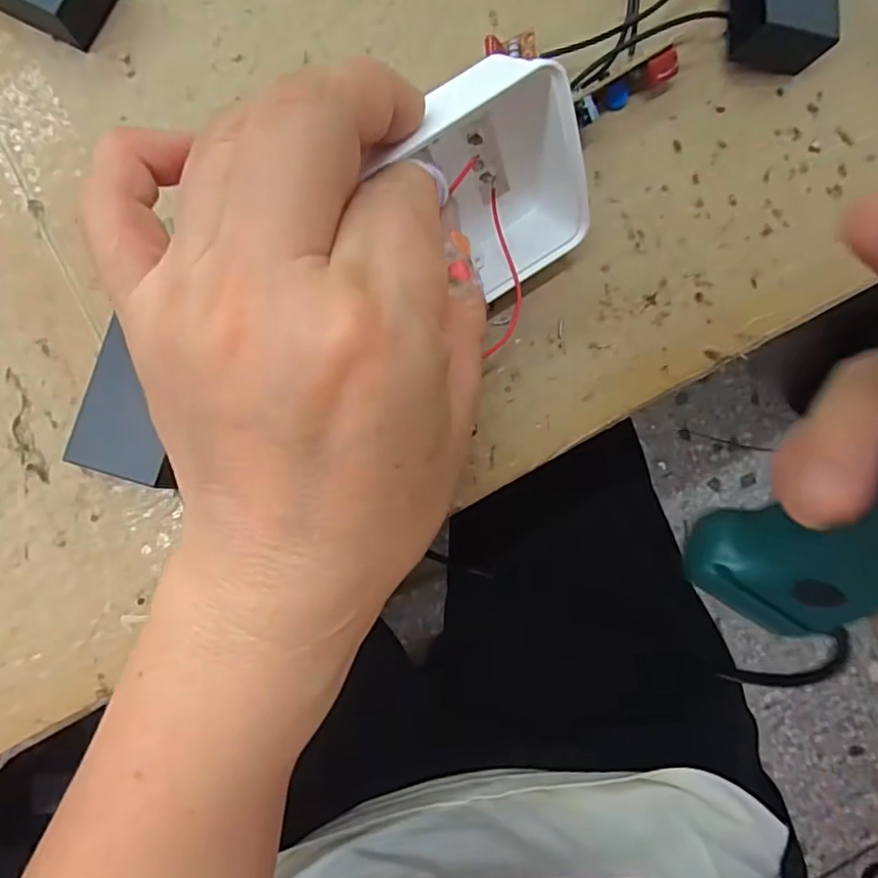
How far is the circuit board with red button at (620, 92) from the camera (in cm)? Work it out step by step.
Opposite edges: (577, 119), (678, 59)
Real size ≈ 3.9 cm
Apparent size = √((678 − 577)² + (119 − 59)²) = 117 px
Focal length ≈ 600 px
Distance from the camera = focal length × real size ÷ apparent size = 600 × 3.9 ÷ 117 = 20.0 cm
